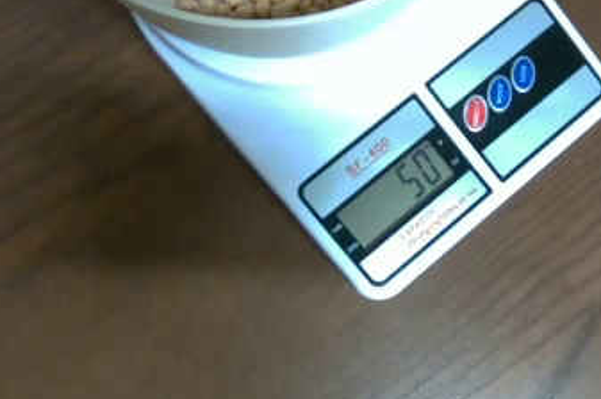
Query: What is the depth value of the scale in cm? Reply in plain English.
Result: 25.2 cm from the camera.
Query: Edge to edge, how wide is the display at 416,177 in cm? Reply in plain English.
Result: Around 1.9 cm across.
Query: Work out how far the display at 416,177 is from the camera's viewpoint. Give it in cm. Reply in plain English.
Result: Somewhere near 25.3 cm.
